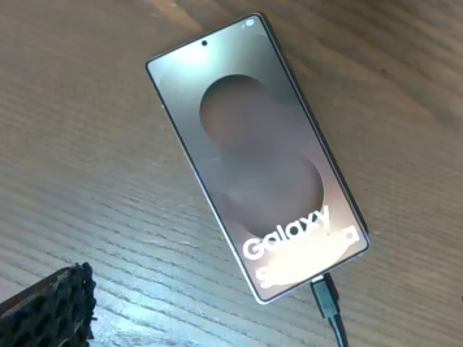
(1) Looking down the gripper's axis, how far ahead of the tips is the phone located at <256, 154>? Report lengths in centimetres.
Solution: 16.0
(2) From the jaws, how far left or right is the phone located at <256, 154>? Report lengths in centimetres.
Solution: left: 2.1
